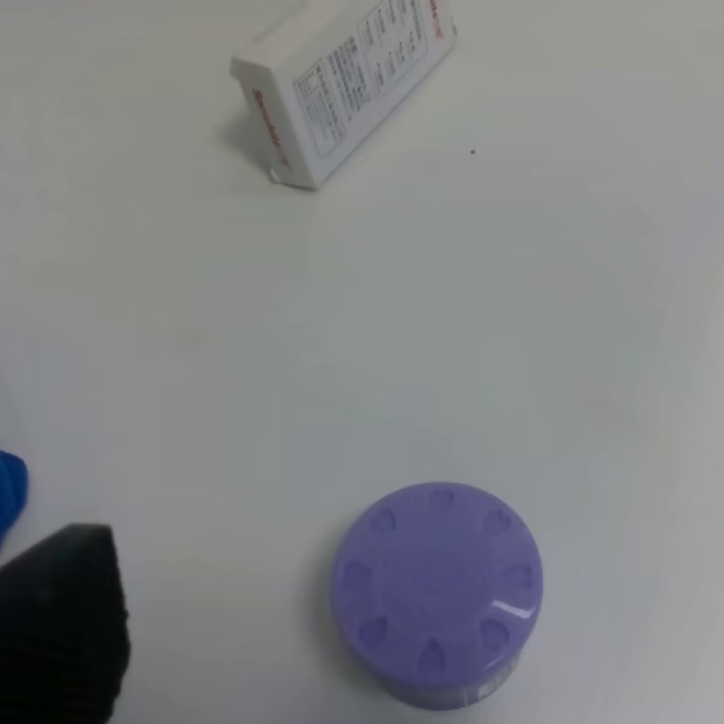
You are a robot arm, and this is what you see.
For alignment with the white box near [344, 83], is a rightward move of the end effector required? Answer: nope
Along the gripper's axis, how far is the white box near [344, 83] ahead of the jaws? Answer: 38.1 cm
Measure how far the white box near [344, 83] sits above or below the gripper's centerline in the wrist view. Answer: up 2.5 cm
